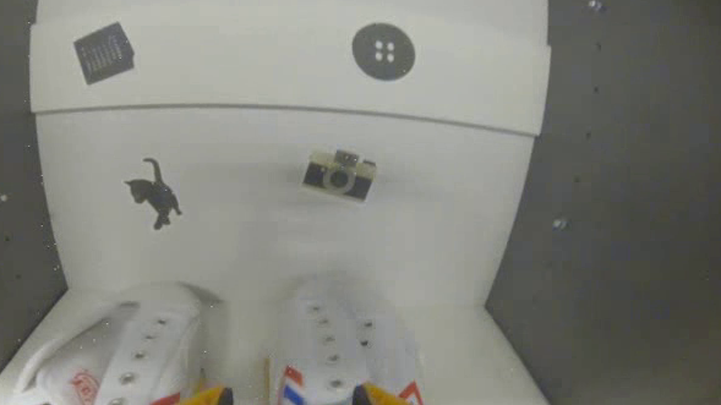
the cat sticker seen at x=156, y=191 range from camera - 9.1 inches
lens-to-open white shoe cabinet seen at x=290, y=207 distance - 9.8 inches
estimated depth of the spot at pixel x=618, y=130 - 7.3 inches
lens-to-spot at pixel x=496, y=93 distance - 9.7 inches
the spot at pixel x=442, y=55 observed depth - 9.2 inches
the spot at pixel x=16, y=14 camera distance - 6.0 inches
the spot at pixel x=41, y=262 z-depth - 8.3 inches
depth at the spot at pixel x=113, y=198 - 8.9 inches
